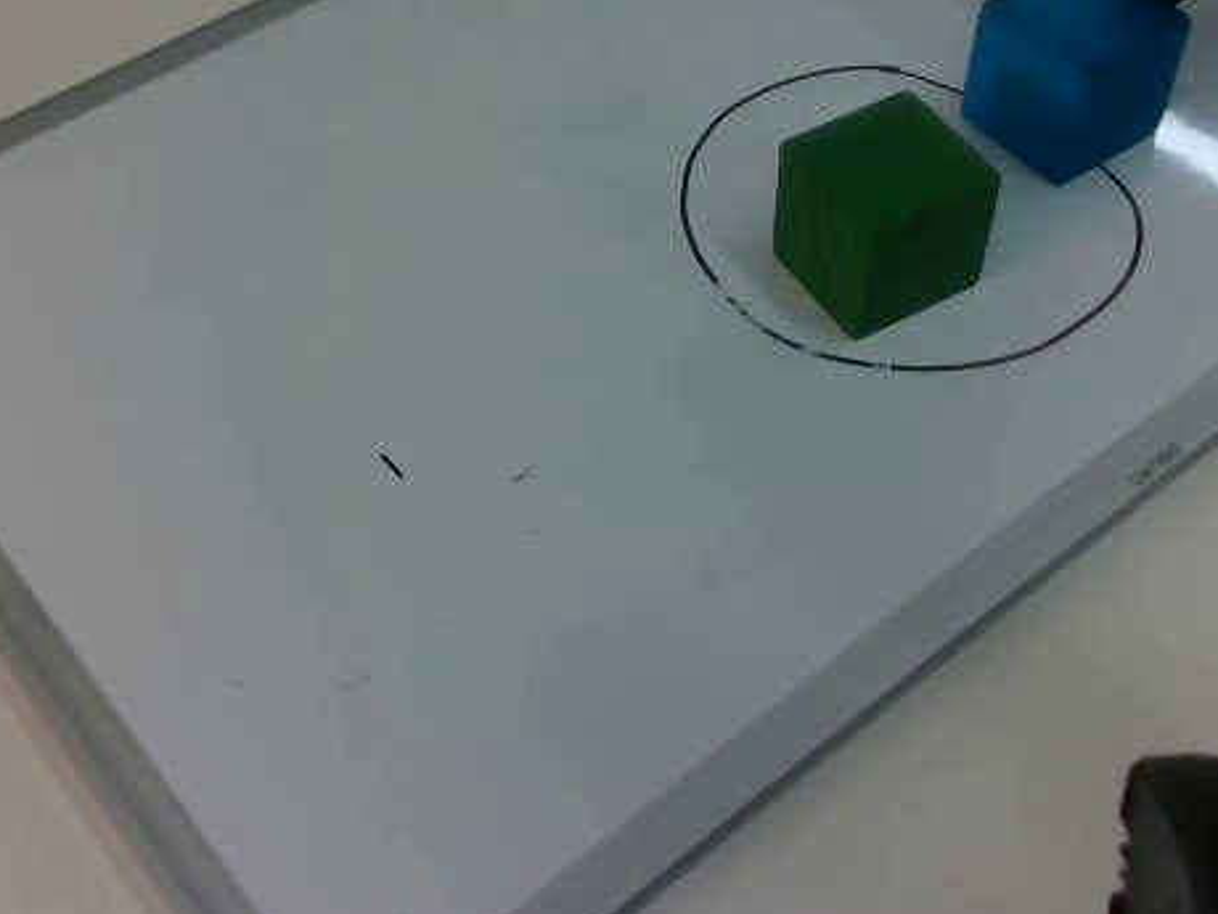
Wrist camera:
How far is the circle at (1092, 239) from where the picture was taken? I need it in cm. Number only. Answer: 55.4
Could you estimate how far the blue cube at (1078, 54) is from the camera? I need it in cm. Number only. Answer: 53.2
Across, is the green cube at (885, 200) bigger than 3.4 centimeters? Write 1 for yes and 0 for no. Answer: 1
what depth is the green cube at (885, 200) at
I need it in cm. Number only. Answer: 49.6
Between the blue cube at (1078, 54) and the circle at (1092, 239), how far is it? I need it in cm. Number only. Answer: 6.3
